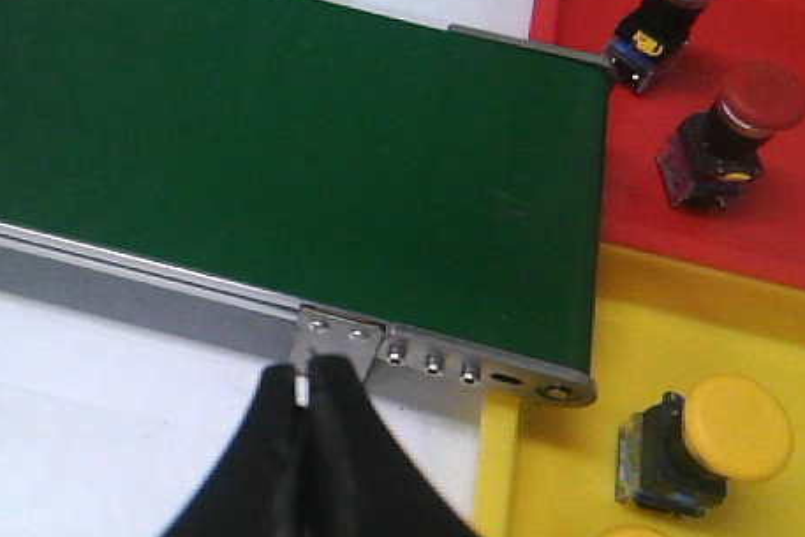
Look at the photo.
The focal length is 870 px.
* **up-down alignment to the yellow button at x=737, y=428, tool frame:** down 113 millimeters
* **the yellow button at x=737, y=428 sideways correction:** right 148 millimeters
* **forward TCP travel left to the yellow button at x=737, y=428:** 160 millimeters
